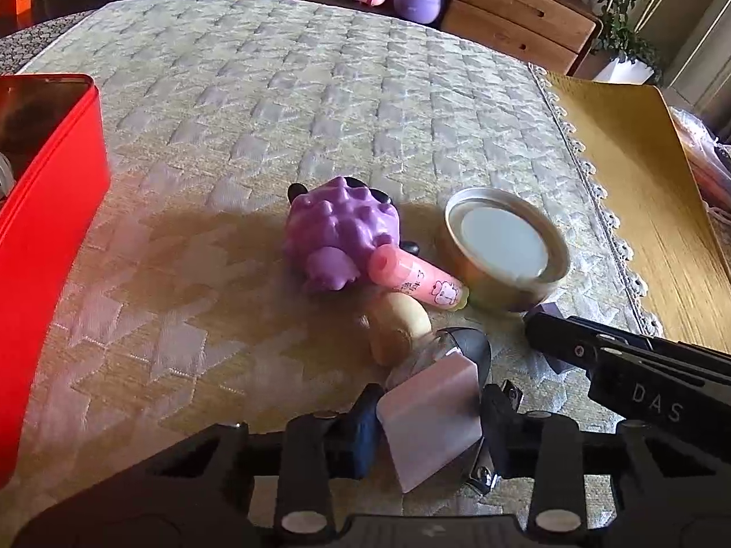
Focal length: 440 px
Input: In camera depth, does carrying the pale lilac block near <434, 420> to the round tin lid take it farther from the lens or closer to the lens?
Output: farther
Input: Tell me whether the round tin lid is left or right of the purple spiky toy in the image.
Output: right
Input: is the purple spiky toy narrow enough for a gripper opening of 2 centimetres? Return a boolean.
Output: false
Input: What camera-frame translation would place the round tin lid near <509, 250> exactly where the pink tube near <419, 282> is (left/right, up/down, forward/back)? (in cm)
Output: 4.6 centimetres left, then 1.8 centimetres down, then 5.0 centimetres back
